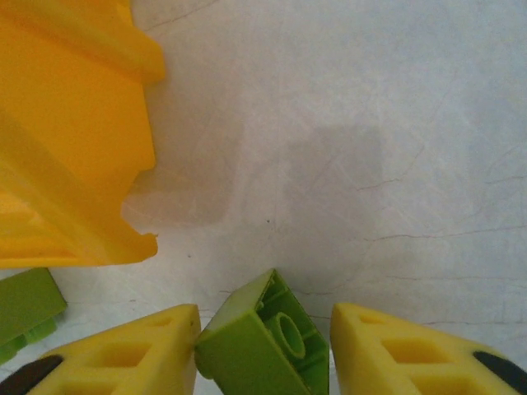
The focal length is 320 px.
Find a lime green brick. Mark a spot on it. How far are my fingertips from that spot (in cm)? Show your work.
Where the fingertips would meet: at (264, 320), depth ≈ 9.3 cm
Lime green brick: at (259, 346), depth ≈ 7.3 cm
Ahead = object depth − fingertip depth = 7.3 − 9.3 = -2.0 cm
Right of the fingertips ≈ -0.1 cm
Down from the fingertips ≈ -0.2 cm
Distance = √(ahead² + right² + down²) = √((-2.0)² + (-0.1)² + (-0.2)²) = 2.0 cm
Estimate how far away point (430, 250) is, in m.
0.094
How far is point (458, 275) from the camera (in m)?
0.093
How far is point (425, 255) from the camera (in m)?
0.094
